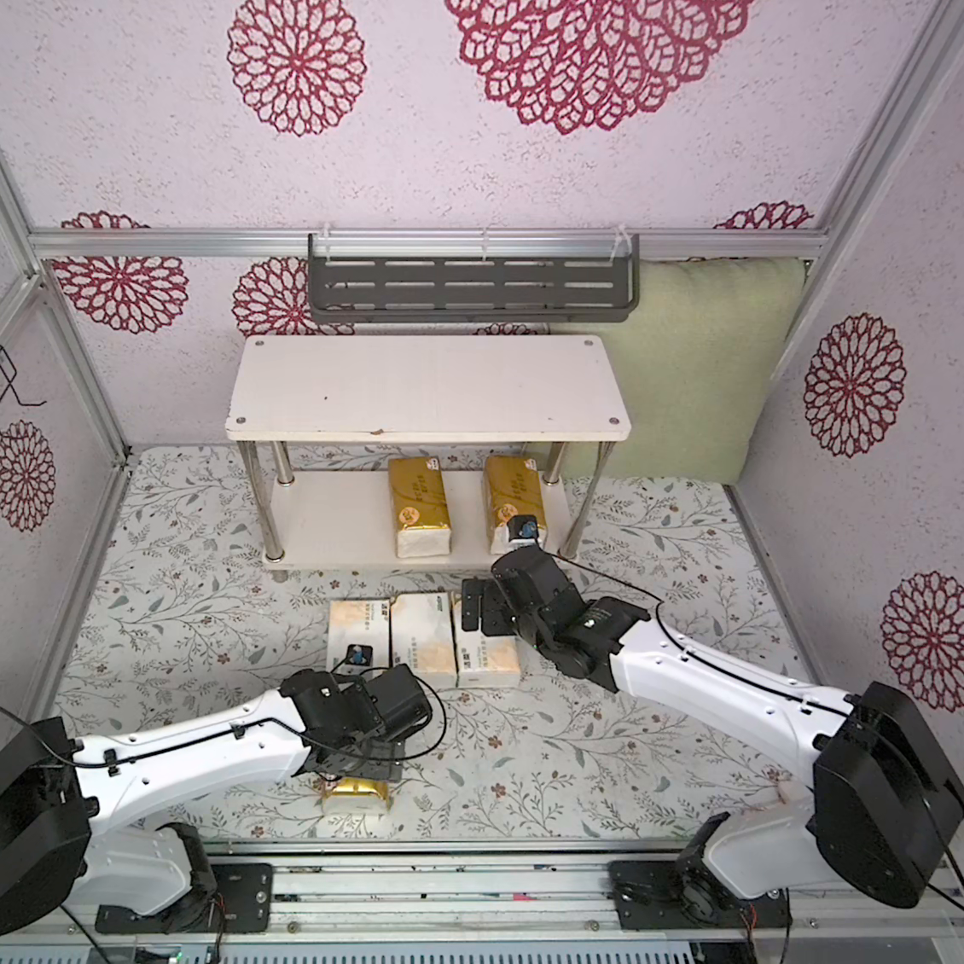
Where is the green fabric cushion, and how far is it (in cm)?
(697, 359), 99.9 cm
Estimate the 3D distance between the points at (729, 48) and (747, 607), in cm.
78.0
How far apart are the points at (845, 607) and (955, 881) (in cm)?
35.6
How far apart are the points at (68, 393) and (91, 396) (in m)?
0.04
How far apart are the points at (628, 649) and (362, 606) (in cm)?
45.2
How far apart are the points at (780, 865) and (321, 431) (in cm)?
63.0
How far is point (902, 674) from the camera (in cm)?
84.8
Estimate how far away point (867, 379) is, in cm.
91.2
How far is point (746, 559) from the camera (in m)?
1.08
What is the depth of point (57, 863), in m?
0.42
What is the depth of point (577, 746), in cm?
87.4
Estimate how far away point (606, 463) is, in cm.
83.6
